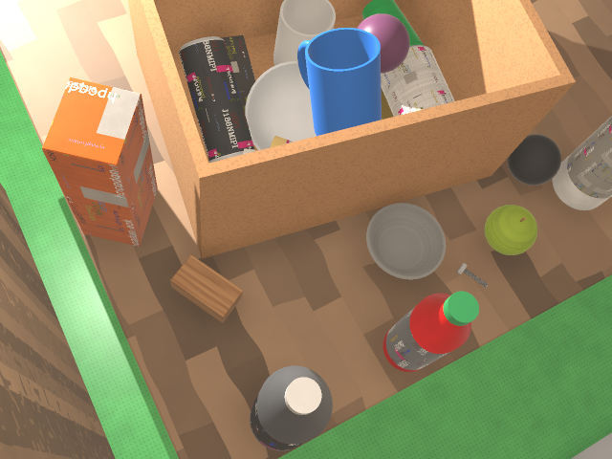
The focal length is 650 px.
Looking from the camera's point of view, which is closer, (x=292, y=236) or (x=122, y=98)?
(x=122, y=98)

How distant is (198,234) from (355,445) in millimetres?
972

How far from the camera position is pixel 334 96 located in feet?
2.235

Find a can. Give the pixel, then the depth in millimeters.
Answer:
(215, 98), 711 millimeters

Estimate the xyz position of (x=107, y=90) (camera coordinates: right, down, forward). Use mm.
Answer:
(-184, -129, 607)

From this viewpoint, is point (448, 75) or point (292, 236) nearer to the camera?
point (292, 236)

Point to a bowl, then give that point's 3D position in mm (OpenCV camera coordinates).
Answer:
(405, 241), at (125, 15, 821)

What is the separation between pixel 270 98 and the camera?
0.797 metres

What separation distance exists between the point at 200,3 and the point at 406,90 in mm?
275

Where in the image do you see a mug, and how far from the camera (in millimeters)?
(343, 87), 671 millimeters

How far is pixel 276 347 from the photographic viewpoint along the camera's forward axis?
29.68 inches

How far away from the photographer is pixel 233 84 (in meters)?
0.725

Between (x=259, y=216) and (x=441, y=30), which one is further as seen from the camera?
(x=441, y=30)

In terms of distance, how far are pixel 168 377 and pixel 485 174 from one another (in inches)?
18.70

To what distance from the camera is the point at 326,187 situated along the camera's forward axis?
2.320 ft

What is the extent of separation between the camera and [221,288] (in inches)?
29.11

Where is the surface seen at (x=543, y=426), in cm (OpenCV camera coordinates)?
(58.5, 48.6, 161.2)

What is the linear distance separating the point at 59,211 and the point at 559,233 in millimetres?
1235

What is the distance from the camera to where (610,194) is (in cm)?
83.3

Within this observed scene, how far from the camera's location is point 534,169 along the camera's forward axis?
2.720 ft

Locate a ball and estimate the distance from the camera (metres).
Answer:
[535,160], 0.826 metres
